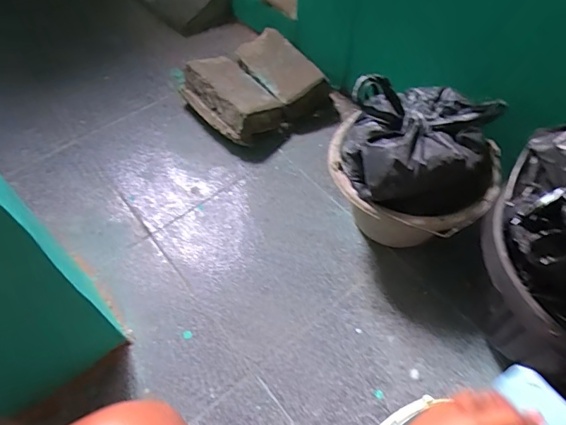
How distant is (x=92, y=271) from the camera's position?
71.5cm

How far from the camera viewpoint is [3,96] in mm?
1088

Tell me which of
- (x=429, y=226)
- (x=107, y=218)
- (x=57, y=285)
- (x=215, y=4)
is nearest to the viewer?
(x=57, y=285)

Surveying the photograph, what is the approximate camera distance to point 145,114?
3.034 ft

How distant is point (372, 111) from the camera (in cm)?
60.4

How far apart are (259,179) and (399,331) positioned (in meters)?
0.379

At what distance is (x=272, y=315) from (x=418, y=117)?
14.57 inches

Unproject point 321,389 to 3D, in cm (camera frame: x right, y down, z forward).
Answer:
(5.5, 25.2, 60.7)

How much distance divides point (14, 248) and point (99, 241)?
33.0 cm

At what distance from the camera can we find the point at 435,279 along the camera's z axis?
0.679m

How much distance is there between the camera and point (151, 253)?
73.9 centimetres

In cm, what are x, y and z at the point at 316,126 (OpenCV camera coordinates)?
(7.3, -18.6, 92.1)

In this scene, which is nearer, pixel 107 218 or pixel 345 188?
pixel 345 188

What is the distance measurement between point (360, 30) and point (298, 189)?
1.146 feet

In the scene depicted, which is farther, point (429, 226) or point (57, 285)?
point (429, 226)

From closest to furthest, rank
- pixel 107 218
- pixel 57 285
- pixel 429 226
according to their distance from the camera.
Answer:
pixel 57 285
pixel 429 226
pixel 107 218

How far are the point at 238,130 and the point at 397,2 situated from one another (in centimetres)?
39.0

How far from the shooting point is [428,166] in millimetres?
558

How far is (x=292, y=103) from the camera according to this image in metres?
0.859

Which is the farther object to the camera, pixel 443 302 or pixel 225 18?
pixel 225 18

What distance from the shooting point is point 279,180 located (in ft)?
2.689

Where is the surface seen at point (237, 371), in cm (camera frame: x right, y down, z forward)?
(-6.6, 23.2, 62.1)

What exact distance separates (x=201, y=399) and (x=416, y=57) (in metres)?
0.762
